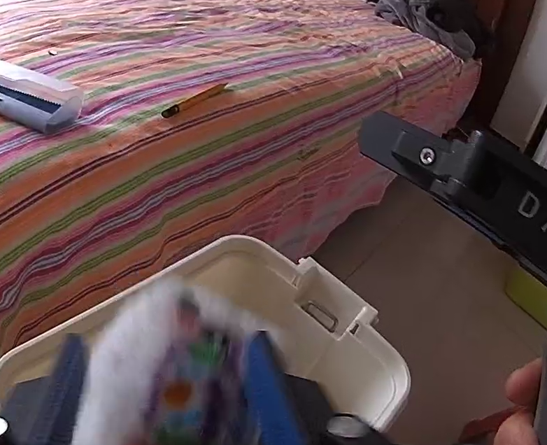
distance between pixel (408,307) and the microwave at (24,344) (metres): Not found
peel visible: False
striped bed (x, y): (161,15)
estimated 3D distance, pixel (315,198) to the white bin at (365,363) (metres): 0.498
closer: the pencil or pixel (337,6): pencil
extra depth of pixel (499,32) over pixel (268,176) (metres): 0.996
